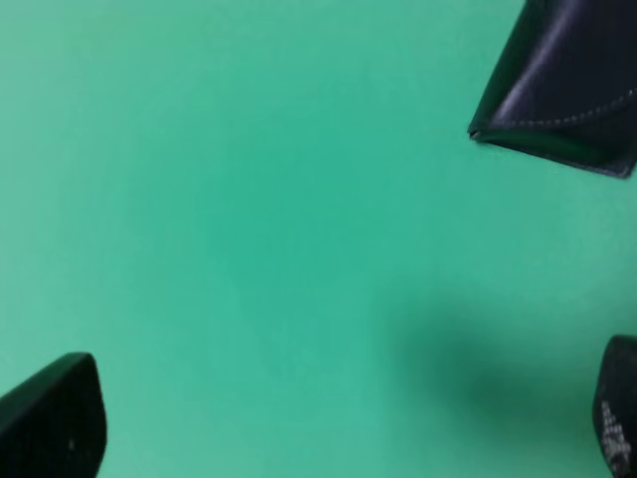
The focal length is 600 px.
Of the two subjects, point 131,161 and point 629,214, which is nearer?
point 629,214

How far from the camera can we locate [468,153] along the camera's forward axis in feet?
0.981

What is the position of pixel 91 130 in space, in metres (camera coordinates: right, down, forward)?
(-0.124, -0.058, 0.335)

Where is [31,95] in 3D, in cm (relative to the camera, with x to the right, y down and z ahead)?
(-15.9, -7.9, 34.0)

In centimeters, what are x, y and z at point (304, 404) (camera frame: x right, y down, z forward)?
(-0.7, 9.0, 32.4)

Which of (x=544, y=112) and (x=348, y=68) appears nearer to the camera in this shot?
(x=544, y=112)

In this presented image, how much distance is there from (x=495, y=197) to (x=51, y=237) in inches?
9.55

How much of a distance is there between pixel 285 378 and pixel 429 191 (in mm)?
125

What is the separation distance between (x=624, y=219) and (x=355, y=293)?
0.133 metres

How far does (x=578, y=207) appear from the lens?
291 millimetres

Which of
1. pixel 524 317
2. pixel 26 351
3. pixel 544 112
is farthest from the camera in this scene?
pixel 26 351

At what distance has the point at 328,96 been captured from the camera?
1.017 ft

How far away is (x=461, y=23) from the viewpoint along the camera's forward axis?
29.6cm

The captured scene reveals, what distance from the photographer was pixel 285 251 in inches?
12.59

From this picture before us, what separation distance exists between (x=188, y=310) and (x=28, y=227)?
105 mm

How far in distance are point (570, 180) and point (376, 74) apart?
4.22 inches

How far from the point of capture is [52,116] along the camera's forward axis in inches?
13.34

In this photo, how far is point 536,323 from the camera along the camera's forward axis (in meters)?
0.298

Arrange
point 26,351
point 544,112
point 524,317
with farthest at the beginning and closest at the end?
1. point 26,351
2. point 524,317
3. point 544,112

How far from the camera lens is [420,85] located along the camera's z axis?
11.86 inches

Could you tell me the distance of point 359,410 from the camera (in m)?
0.318

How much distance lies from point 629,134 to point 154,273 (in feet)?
0.798
